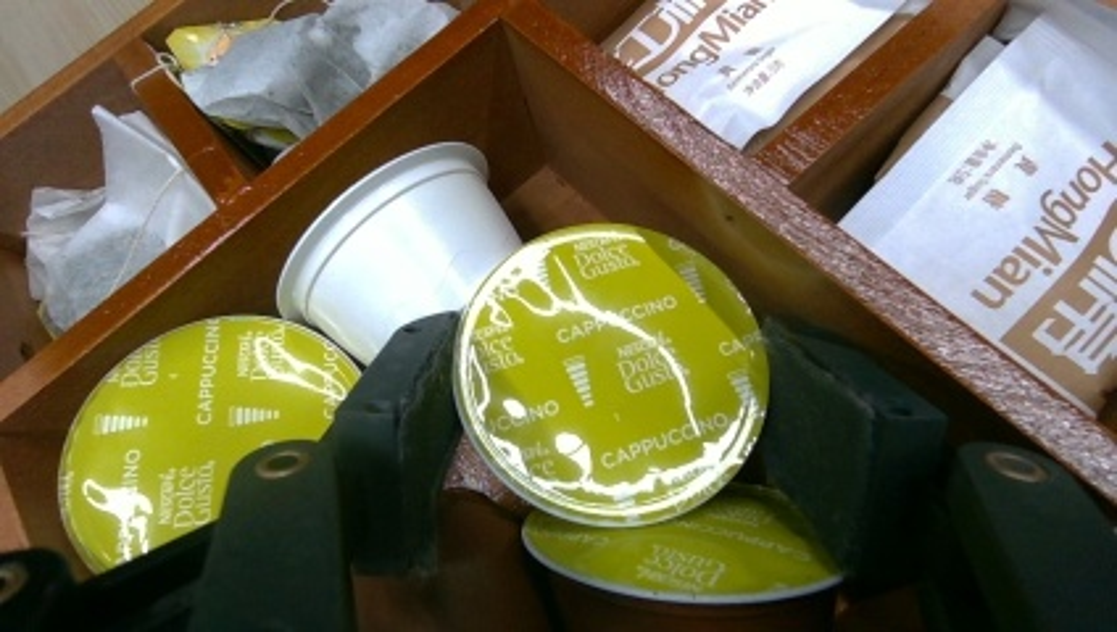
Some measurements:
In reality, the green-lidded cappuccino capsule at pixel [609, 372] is 4.6 cm wide.
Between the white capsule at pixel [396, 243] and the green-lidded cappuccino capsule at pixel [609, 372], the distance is 4.6 cm.
